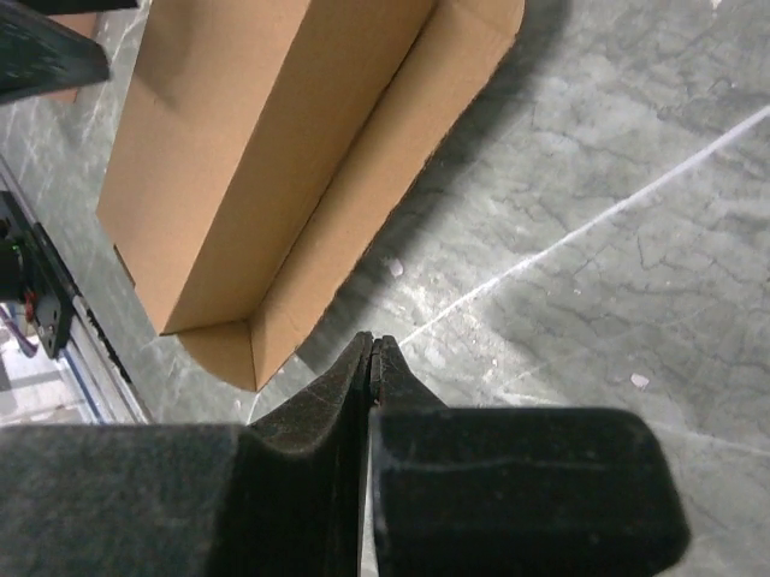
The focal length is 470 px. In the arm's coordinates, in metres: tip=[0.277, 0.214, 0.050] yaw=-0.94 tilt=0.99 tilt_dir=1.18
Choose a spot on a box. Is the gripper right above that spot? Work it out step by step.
Box: pixel (282, 123)
Spot straight below the gripper: (452, 322)
Offset right in the picture ~ -0.045 m
Offset up in the picture ~ 0.072 m
Picture right, in the arm's axes = (cos(yaw), sin(yaw)) = (cos(-0.94), sin(-0.94)) = (0.590, -0.808)
Picture up, in the arm's axes = (-sin(yaw), cos(yaw)) = (0.808, 0.590)
Move = offset right * picture right + offset up * picture up = -0.045 * (0.590, -0.808) + 0.072 * (0.808, 0.590) = (0.032, 0.079) m
Target = tip + move = (0.277, 0.214) + (0.032, 0.079) = (0.309, 0.293) m
Distance to move = sqrt(0.032**2 + 0.079**2) = 0.085 m
Lined up (within 0.02 m)? 0.085 >= 0.02, so no
